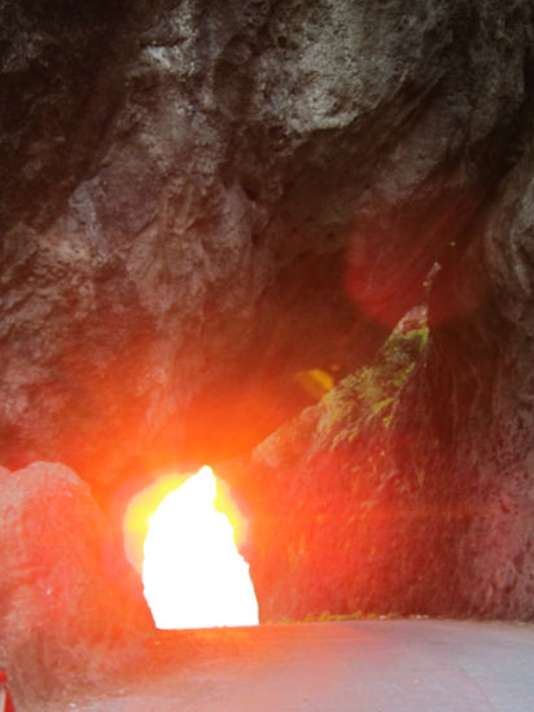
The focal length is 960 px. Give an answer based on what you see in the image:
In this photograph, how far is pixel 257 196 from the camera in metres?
15.1

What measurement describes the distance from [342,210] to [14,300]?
6.16m

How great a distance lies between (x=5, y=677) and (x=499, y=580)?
14.7 metres

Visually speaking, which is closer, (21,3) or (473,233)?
(21,3)

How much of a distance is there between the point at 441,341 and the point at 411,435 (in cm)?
341

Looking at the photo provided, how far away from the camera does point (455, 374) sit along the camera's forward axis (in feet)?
73.1

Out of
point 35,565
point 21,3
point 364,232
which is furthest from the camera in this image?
point 364,232

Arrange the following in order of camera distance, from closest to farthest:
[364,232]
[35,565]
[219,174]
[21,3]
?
[35,565], [21,3], [219,174], [364,232]

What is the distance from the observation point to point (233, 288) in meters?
15.1

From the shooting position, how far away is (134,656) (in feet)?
34.1

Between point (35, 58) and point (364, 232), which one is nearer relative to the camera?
point (35, 58)

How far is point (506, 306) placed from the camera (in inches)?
737

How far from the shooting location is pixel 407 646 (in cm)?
1270

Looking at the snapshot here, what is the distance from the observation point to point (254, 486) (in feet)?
123

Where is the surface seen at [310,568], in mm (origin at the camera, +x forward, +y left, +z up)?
(30270, -1388, -6796)

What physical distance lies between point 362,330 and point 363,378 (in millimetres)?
12470

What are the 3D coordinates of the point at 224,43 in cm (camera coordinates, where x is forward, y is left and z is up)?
(1362, 58, 430)

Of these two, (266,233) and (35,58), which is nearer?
(35,58)

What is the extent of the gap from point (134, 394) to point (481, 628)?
24.8 ft

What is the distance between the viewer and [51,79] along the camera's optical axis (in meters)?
12.0

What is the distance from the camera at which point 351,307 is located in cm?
1867

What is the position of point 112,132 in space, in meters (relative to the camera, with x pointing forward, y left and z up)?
(12.86, 2.03, 2.92)

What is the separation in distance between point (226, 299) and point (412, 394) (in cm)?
1155
